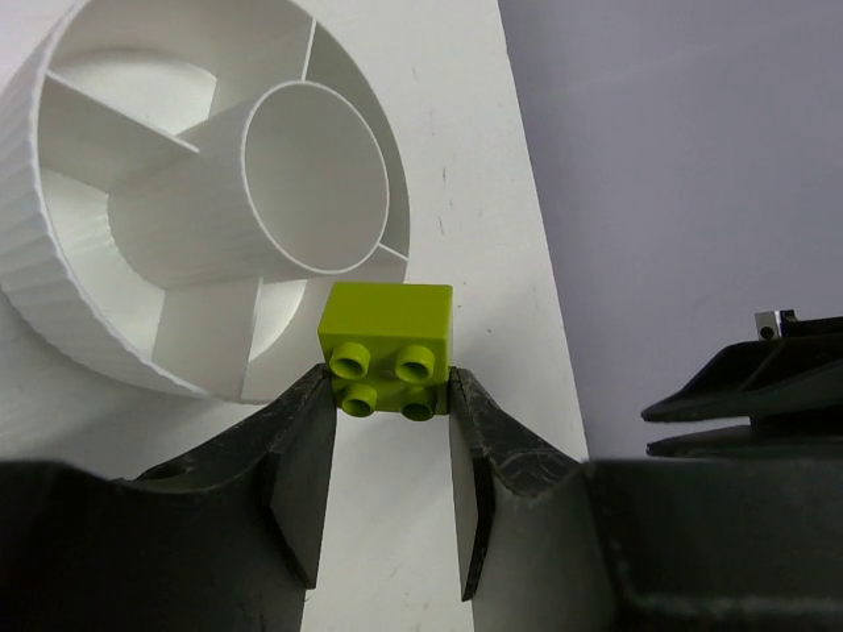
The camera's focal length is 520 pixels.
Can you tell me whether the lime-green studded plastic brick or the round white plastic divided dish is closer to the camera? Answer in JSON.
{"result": "lime-green studded plastic brick"}
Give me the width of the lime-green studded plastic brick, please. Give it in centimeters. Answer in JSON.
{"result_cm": 3.1}
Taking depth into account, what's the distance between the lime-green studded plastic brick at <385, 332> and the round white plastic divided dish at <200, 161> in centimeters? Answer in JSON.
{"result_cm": 8.4}
